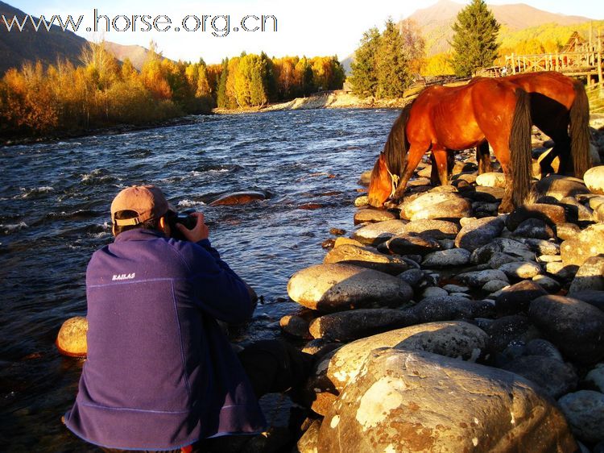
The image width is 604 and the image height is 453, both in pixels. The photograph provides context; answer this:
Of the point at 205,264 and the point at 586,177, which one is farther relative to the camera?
the point at 586,177

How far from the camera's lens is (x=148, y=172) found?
58.2 ft

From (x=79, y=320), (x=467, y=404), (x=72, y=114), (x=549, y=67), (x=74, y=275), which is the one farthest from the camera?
(x=72, y=114)

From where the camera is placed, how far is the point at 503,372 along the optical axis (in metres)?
2.68

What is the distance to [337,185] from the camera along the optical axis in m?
13.2

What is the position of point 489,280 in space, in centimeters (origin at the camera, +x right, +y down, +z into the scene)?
(203, 59, 530)

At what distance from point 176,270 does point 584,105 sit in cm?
895

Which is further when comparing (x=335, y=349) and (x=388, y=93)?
(x=388, y=93)

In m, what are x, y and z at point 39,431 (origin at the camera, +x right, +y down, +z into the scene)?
(-1.95, 1.53, 3.64)

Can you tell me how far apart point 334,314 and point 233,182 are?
1075 centimetres

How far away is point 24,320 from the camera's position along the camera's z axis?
5.82 m

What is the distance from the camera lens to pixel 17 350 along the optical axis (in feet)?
16.6

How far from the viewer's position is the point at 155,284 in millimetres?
2383

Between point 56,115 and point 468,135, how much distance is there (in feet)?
141

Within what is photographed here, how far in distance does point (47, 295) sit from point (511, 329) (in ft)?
19.0

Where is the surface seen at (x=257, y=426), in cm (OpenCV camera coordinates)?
(-25, 112, 273)

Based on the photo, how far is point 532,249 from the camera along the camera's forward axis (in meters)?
6.06

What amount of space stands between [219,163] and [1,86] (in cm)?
3243

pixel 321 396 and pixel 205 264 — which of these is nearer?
pixel 205 264

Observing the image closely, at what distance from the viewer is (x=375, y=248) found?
22.6 feet

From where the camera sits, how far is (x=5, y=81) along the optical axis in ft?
140

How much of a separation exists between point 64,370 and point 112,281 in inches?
107

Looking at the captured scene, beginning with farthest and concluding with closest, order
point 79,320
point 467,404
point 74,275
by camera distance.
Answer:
point 74,275 → point 79,320 → point 467,404
